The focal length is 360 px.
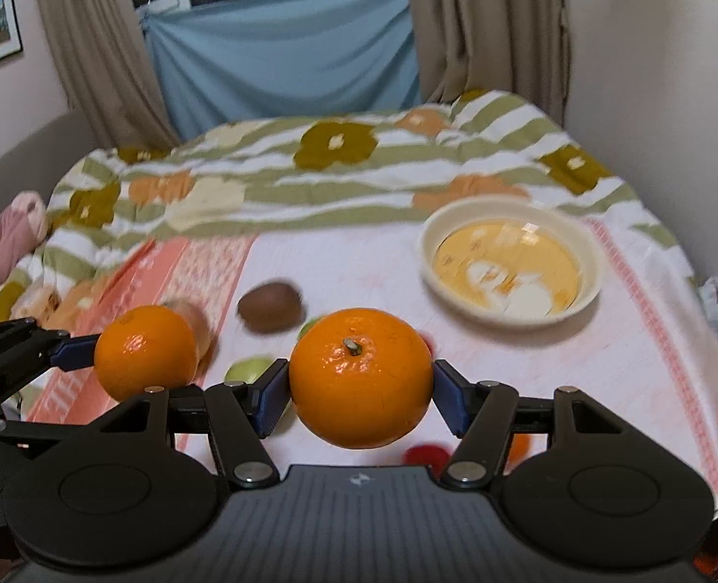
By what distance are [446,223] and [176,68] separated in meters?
1.555

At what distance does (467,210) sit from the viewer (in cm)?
41.5

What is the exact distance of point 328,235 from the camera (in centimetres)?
45.3

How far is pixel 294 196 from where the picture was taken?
0.877 metres

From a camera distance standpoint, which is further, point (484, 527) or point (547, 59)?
point (547, 59)

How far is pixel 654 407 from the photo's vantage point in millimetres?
227

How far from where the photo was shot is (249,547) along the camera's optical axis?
0.040 m

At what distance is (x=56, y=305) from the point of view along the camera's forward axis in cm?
67.4

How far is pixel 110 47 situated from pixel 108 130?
42.1 cm

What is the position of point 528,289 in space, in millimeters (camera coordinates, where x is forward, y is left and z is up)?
(340, -172, 2)

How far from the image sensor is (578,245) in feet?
1.156

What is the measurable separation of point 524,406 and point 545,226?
14.48 inches

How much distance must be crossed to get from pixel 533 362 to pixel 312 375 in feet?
0.783

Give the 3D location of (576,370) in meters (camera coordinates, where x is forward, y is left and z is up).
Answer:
(0.273, -0.190, -0.071)

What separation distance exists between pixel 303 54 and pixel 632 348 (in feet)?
5.062

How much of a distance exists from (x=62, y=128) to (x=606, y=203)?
6.259 ft

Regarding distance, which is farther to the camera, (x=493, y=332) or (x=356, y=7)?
(x=356, y=7)

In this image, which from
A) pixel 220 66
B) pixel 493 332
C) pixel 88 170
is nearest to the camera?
pixel 493 332

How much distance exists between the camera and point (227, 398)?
0.090 m

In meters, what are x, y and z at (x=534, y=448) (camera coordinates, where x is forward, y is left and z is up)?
(0.231, -0.130, -0.118)

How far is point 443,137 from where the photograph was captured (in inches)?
41.30

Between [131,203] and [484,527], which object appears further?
[131,203]

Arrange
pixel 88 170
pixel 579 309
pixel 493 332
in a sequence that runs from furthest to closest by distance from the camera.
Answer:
pixel 88 170 > pixel 493 332 > pixel 579 309
